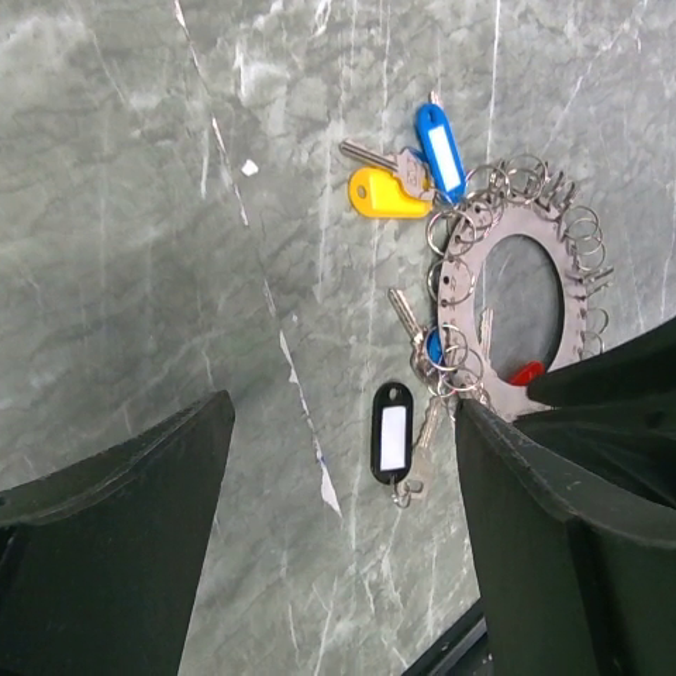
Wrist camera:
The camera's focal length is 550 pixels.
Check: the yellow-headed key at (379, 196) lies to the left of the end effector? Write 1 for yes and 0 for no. 0
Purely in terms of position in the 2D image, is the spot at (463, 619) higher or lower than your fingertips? In the 2D image, the spot at (463, 619) appears lower than the fingertips.
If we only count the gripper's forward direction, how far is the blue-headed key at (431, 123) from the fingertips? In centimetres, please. 16.3 cm.
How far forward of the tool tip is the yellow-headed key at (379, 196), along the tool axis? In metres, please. Approximately 0.123 m.
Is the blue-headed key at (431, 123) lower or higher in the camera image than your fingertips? The blue-headed key at (431, 123) is higher in the camera image.
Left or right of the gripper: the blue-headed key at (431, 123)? My answer: right.
